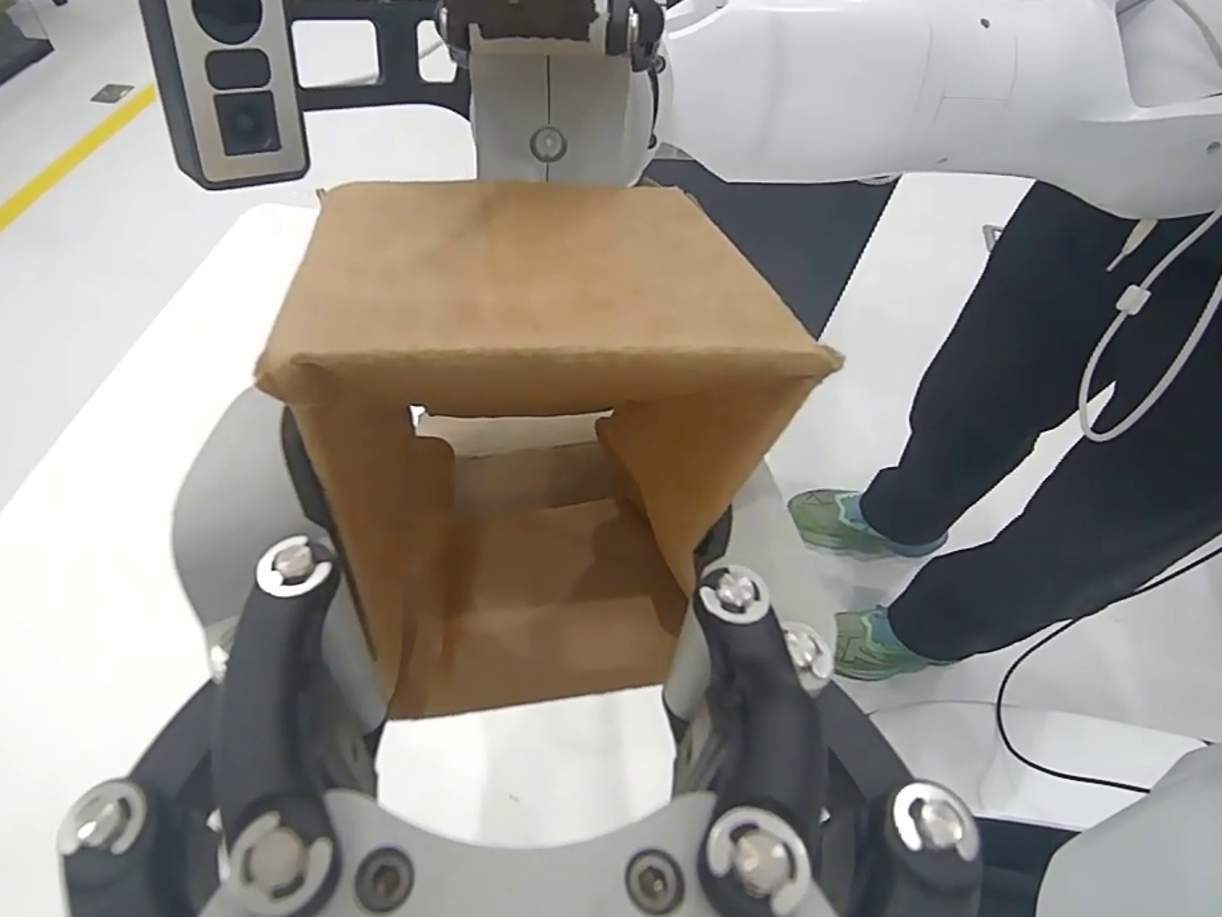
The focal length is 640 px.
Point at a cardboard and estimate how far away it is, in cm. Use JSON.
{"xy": [598, 361], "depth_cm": 8.1}
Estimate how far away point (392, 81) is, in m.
0.215
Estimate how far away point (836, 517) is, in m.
1.143
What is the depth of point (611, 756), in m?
0.396
